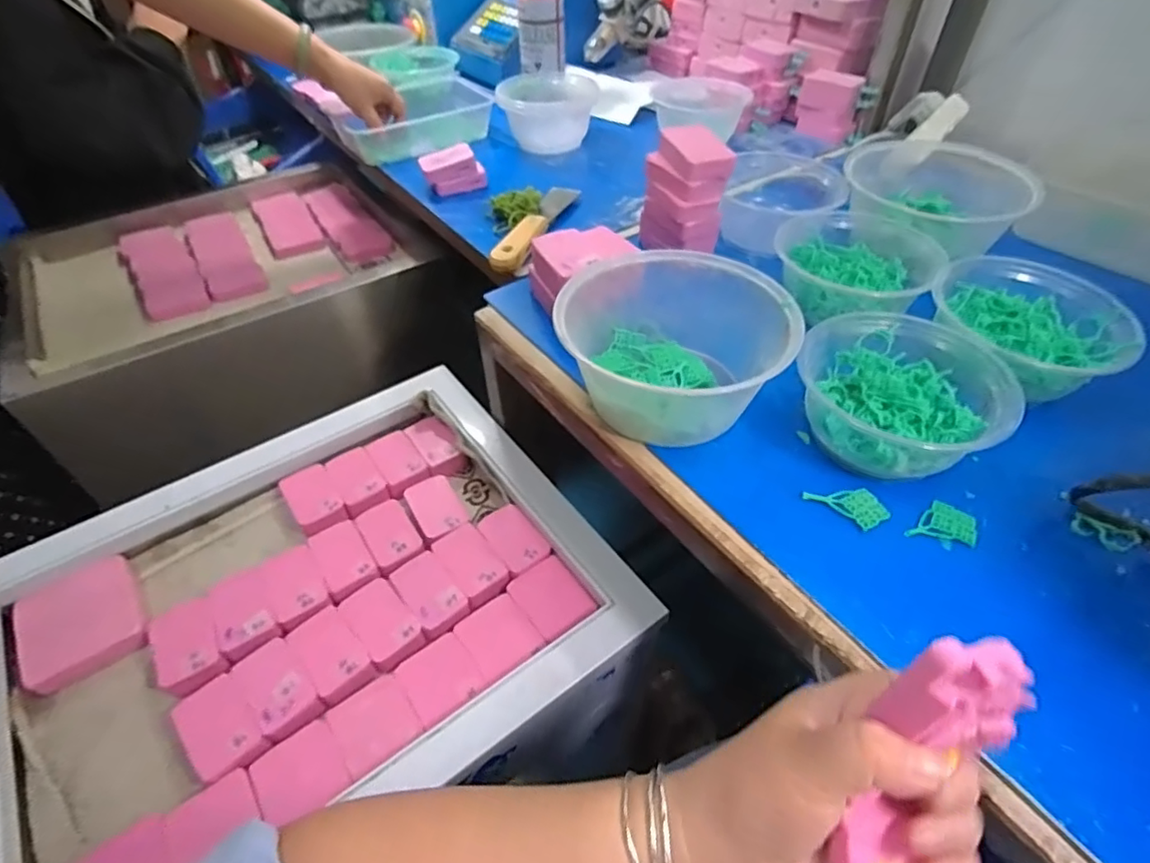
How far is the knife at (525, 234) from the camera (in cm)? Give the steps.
Edges: (566, 188), (496, 271)
Real span across the view ≈ 12.1 cm
Apparent span = sqrt((566 - 496)^2 + (271 - 188)^2) = 109 px
Focal length ≈ 590 px
Depth = focal length * real span / apparent span = 590 * 12.1 / 109 = 65.5 cm
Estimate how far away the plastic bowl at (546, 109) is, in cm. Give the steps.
Edges: (494, 96), (598, 96)
Real span across the view ≈ 14.5 cm
Apparent span = 598 - 494 = 104 px
Depth = focal length * real span / apparent span = 590 * 14.5 / 104 = 82.3 cm
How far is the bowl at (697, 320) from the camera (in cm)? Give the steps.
Edges: (553, 330), (805, 330)
Real span across the view ≈ 19.2 cm
Apparent span = 805 - 553 = 252 px
Depth = focal length * real span / apparent span = 590 * 19.2 / 252 = 45.0 cm
